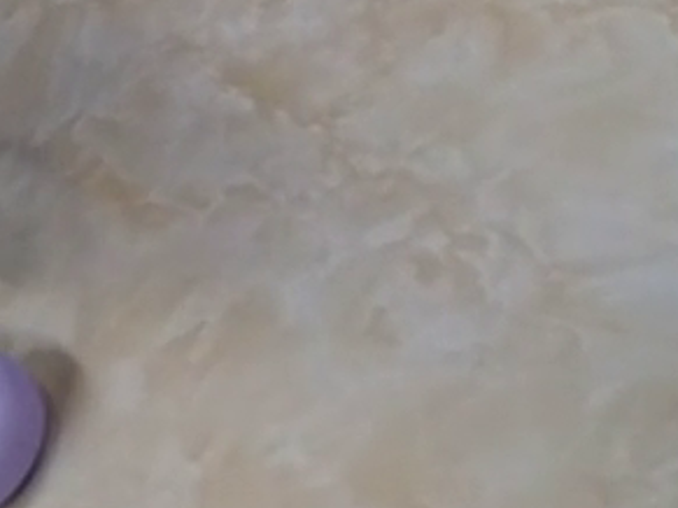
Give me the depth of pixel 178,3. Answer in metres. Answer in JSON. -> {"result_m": 0.387}
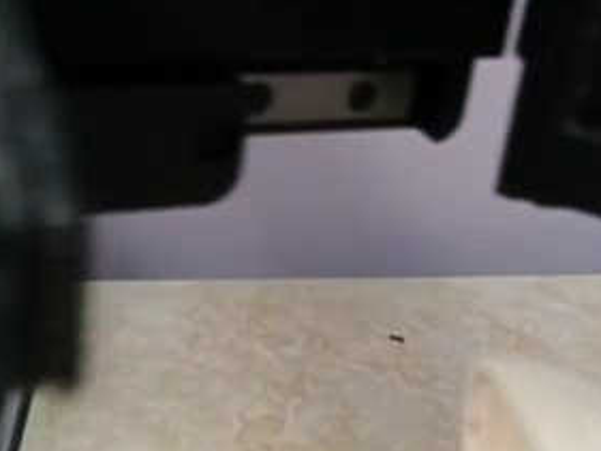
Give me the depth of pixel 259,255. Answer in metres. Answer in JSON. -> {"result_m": 0.817}
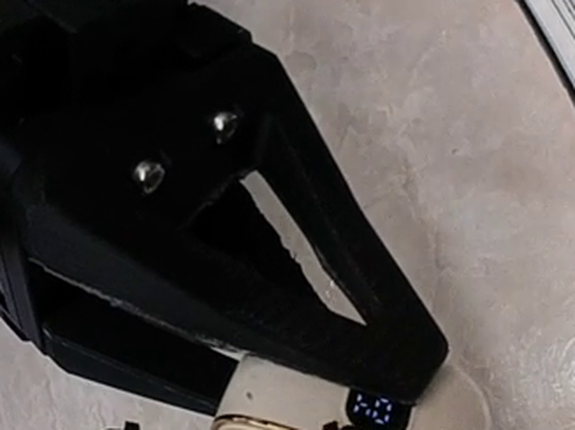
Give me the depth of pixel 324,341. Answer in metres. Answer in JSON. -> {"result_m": 0.106}
